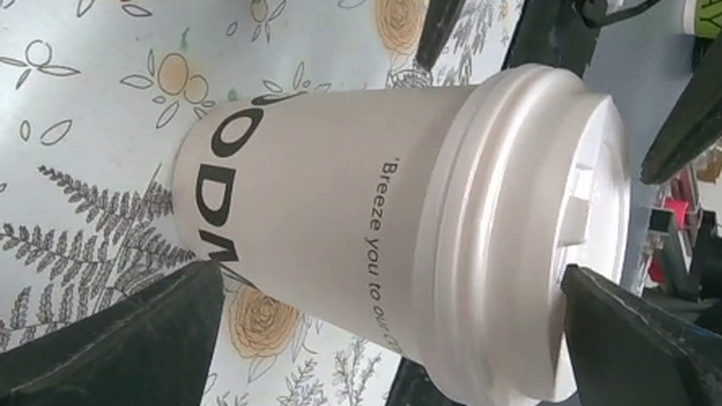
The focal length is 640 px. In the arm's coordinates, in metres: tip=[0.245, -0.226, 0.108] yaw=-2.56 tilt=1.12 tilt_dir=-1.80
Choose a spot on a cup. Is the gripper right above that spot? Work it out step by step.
Cup: at (329, 213)
Going straight down, the gripper lands at: (391, 279)
Error right in the picture ≈ 0.000 m
Error up in the picture ≈ 0.013 m
Picture right, in the arm's axes = (cos(yaw), sin(yaw)) = (cos(-2.56), sin(-2.56)) = (-0.836, -0.549)
Picture up, in the arm's axes = (-sin(yaw), cos(yaw)) = (0.549, -0.836)
Move = error right × picture right + error up × picture up = 0.000 × (-0.836, -0.549) + 0.013 × (0.549, -0.836) = (0.007, -0.011) m
Goal = tip + move = (0.245, -0.226) + (0.007, -0.011) = (0.252, -0.237) m
Distance to move = √(0.007² + (-0.011)²) = 0.013 m
Lined up (within 0.02 m)? 0.013 < 0.02, so yes
